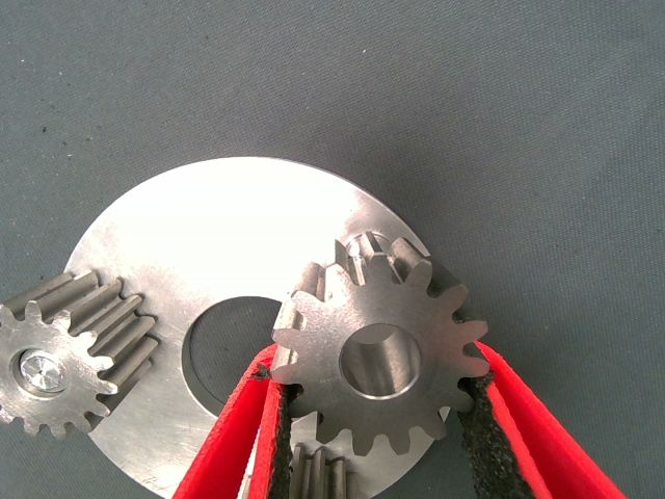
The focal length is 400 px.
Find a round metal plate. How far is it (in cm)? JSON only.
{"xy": [215, 231], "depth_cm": 12.4}
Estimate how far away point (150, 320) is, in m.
0.127
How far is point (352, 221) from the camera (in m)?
0.124
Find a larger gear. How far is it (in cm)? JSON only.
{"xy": [375, 348], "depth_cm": 9.0}
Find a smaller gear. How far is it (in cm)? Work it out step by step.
Position in the image: (77, 348)
Endpoints: (78, 277), (78, 428)
Apparent size = 428 − 277 = 151 px
Real size ≈ 4.3 cm
Distance from the camera = focal length × real size / apparent size = 400 × 4.3 / 151 = 11.4 cm
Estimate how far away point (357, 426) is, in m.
0.077
